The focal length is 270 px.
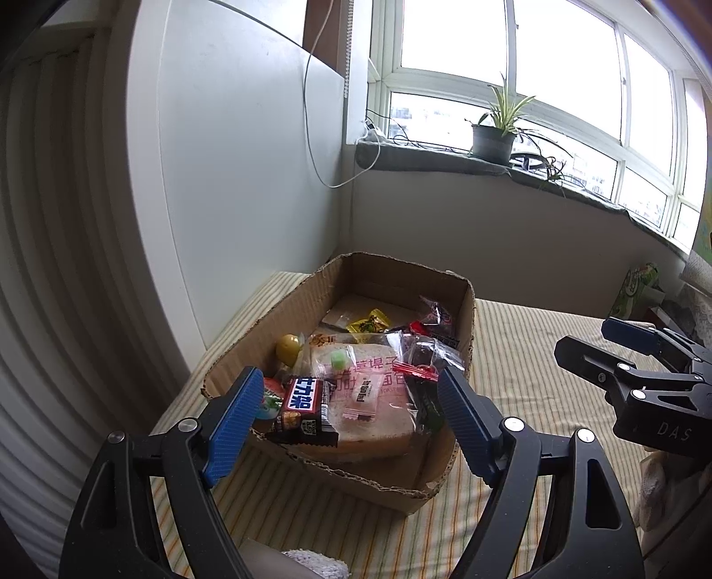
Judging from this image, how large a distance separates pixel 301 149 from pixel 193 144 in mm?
285

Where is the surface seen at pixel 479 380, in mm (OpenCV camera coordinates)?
(137, 89, 258)

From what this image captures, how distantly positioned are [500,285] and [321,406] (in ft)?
2.698

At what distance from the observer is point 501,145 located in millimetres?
643

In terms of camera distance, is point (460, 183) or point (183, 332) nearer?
point (183, 332)

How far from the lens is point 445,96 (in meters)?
1.106

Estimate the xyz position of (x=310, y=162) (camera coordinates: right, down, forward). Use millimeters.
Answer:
(-81, -271, 506)

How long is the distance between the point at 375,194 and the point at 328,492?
0.738 metres

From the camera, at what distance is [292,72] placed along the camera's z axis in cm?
32.9

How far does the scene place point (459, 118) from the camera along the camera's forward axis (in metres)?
1.167

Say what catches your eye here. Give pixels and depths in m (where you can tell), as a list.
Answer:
- smooth yellow ball-shaped sweet (288, 348): 0.236 m
- cardboard box (463, 312)
- small yellow wrapper (366, 323): 0.304 m
- dark glossy chocolate bar (302, 410): 0.140 m
- white panel (232, 178): 0.279 m

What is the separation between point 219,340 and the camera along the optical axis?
11.57 inches

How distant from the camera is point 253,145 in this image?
11.84 inches

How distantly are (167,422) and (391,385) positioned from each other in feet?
0.673

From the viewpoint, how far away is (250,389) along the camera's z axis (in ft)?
0.316

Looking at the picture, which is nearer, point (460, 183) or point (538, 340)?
point (538, 340)

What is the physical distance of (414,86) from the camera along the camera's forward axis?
1.109 meters

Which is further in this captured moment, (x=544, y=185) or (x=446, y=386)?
(x=544, y=185)
